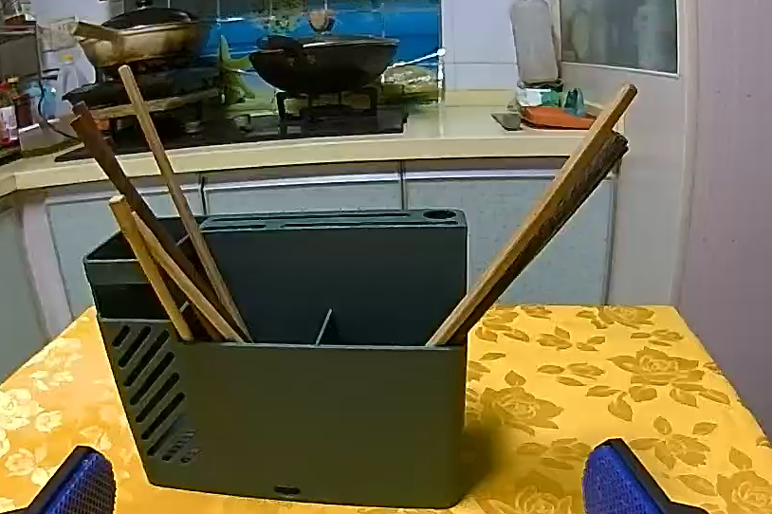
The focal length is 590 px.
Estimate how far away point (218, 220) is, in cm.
34.6
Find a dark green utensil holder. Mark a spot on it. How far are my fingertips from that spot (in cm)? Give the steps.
Where the fingertips would meet: pixel (353, 450), depth: about 12.9 cm
Dark green utensil holder: pixel (335, 405), depth: about 30.8 cm
Forward = object depth - fingertip depth = 30.8 - 12.9 = 17.9 cm
Right of the fingertips: about -0.8 cm
Down from the fingertips: about 2.5 cm
Total distance = sqrt(forward^2 + right^2 + down^2) = sqrt(17.9^2 + (-0.8)^2 + 2.5^2) = 18.1 cm
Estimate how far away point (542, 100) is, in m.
1.264
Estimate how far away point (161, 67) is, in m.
1.178
